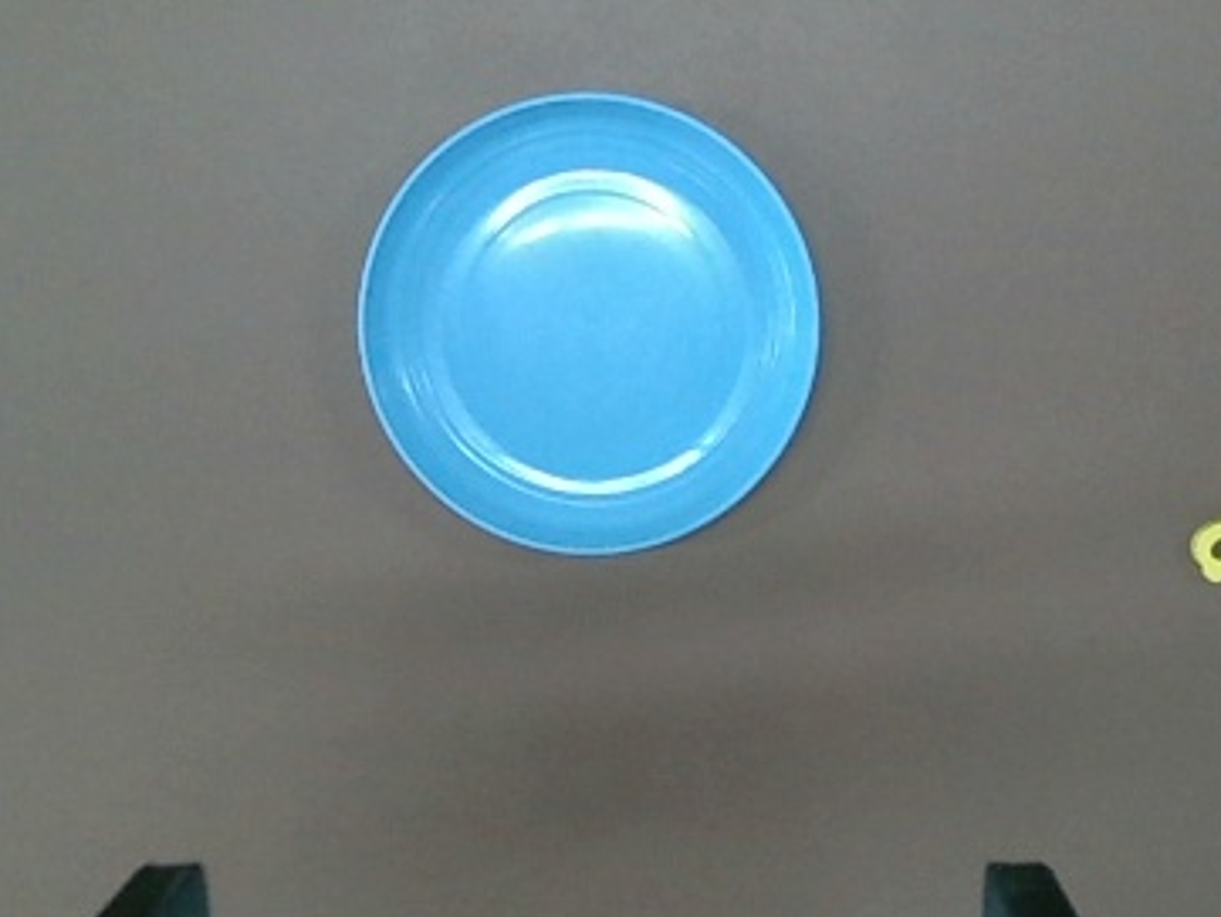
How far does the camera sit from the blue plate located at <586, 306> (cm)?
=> About 58.1cm from the camera.
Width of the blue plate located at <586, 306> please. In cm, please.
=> Maybe 19.8cm.
